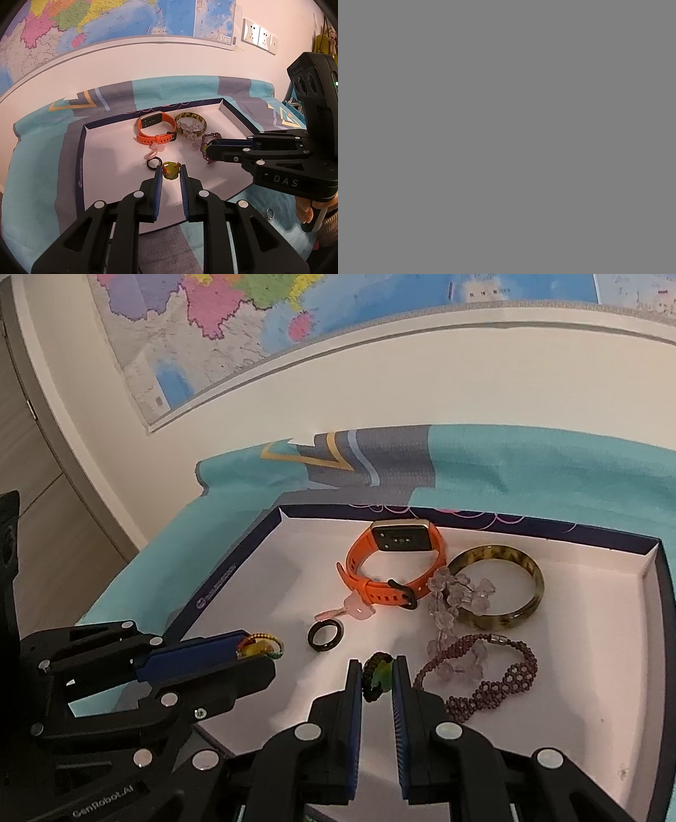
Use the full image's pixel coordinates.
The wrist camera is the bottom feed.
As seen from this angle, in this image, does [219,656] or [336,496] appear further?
[336,496]

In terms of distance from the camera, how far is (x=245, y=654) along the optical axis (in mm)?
143

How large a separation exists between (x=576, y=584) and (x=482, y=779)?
154 mm

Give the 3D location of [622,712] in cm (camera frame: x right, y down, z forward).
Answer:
(13.0, 7.2, 9.3)

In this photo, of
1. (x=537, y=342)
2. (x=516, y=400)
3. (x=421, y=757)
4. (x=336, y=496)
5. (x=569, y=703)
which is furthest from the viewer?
(x=336, y=496)

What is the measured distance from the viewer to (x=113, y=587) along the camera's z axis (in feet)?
1.34

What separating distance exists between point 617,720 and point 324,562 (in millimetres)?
220

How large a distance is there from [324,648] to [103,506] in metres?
1.40

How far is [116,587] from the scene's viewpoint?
40.1 centimetres

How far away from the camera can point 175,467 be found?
0.66m

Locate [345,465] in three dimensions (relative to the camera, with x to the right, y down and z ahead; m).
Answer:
(0.007, -0.095, 0.366)

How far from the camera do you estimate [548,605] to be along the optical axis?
15.4cm

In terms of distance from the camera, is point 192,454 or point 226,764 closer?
point 226,764

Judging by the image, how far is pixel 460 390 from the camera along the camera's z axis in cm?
25.5

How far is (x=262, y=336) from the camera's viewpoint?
0.32 metres

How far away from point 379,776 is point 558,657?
4.15 inches

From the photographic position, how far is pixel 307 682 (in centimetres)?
17.8
